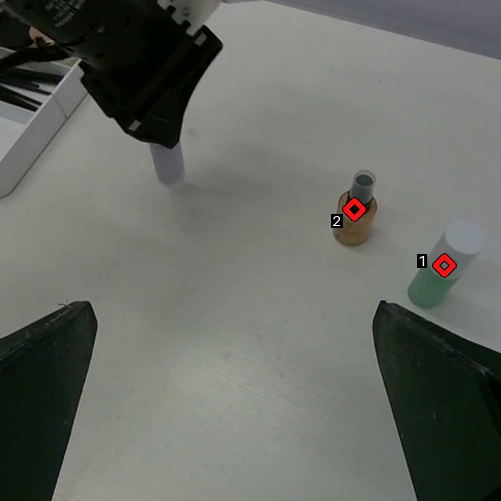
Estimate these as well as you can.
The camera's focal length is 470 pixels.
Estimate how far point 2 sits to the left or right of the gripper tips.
Right 0.112 m
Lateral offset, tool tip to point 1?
Right 0.167 m
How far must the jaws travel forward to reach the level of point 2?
0.226 m
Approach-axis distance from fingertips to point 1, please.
0.148 m
